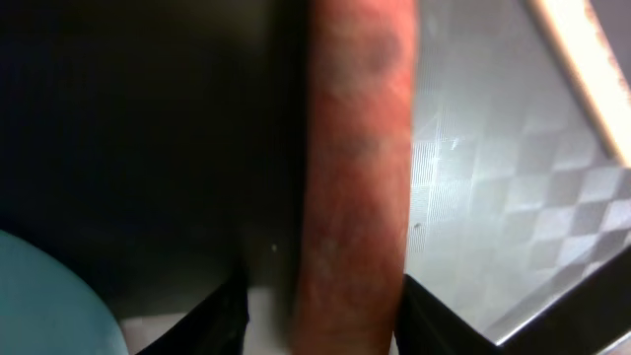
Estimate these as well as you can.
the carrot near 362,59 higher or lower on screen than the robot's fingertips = higher
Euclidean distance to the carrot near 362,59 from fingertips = 0.07 m
